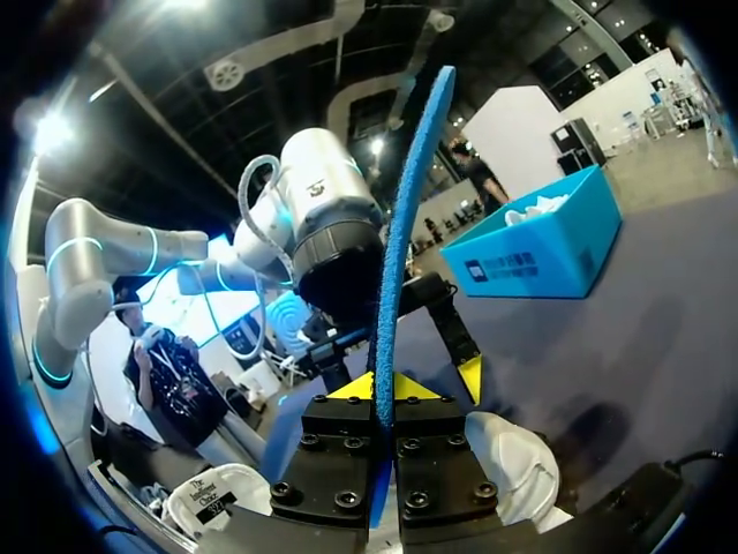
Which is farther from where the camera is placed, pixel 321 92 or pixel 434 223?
pixel 434 223

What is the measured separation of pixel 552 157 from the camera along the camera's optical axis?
397.4 cm

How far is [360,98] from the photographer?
182.52 inches

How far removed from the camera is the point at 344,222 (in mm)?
162

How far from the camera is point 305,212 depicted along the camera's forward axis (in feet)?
0.73

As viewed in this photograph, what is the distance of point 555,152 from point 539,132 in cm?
59.8

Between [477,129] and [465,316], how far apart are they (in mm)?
6280

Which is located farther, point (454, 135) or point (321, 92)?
point (454, 135)

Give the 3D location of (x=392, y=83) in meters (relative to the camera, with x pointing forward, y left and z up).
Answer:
(4.515, -0.189, 4.963)

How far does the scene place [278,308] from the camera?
2.94 meters

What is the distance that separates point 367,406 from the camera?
0.266ft

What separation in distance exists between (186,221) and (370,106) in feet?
18.49

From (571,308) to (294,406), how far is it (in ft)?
2.29

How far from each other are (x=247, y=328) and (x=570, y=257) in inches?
200.61

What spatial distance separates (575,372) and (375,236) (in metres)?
0.25

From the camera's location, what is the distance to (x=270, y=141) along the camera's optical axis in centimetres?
450.6

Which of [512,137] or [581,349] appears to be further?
[512,137]

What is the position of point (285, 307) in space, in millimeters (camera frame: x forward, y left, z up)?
(2955, 1291, -308)

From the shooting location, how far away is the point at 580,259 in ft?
0.90

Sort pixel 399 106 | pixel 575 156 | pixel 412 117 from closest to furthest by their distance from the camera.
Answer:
pixel 575 156 → pixel 399 106 → pixel 412 117

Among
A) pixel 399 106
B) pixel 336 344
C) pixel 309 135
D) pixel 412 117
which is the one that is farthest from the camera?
pixel 412 117

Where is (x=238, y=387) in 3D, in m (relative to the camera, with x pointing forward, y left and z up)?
(3.219, 2.429, -1.709)

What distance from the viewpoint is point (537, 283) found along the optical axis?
361 mm
